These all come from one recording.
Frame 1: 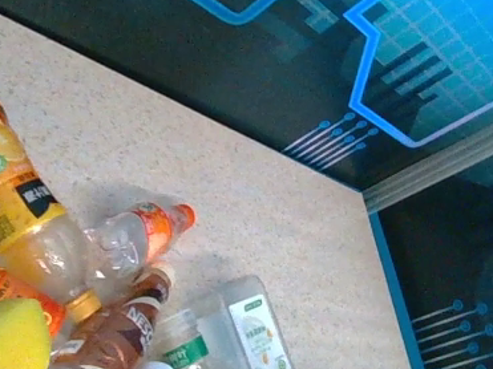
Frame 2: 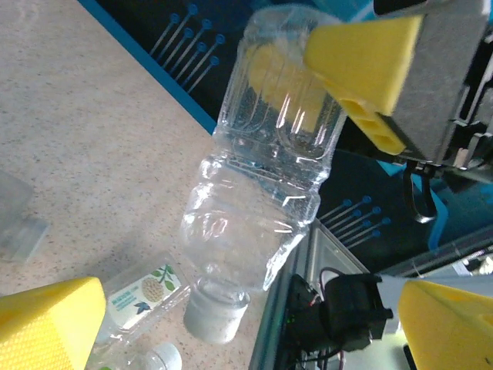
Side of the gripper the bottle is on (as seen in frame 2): left
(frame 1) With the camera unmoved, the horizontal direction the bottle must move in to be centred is right.
